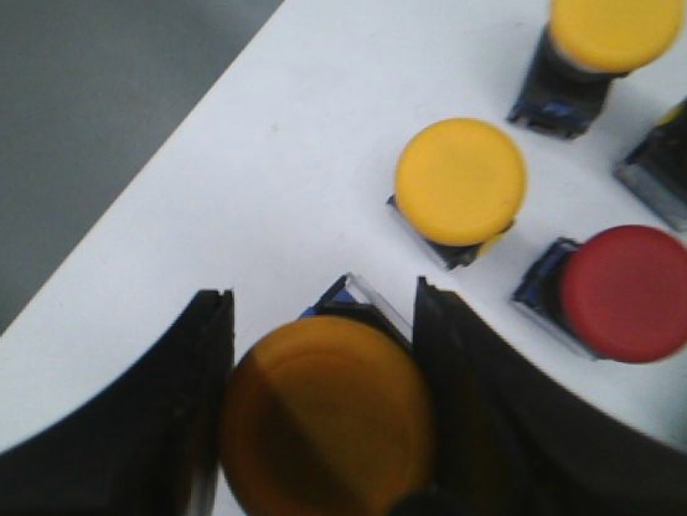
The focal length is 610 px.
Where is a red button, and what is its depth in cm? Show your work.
Pixel: (633, 293)
Edges: (602, 232), (664, 356)
Span in the image = √((664 − 602)² + (356 − 232)²) = 139 px
True span ≈ 3.6 cm
Depth = focal length × true span ÷ span in the image = 610 × 3.6 ÷ 139 = 15.8 cm
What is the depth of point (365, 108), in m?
0.26
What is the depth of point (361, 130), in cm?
26.2
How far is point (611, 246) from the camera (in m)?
0.17
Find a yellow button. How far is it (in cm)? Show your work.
Pixel: (461, 175)
Edges: (396, 181), (525, 181)
Span in the image = 525 − 396 = 129 px
True span ≈ 3.7 cm
Depth = focal length × true span ÷ span in the image = 610 × 3.7 ÷ 129 = 17.5 cm
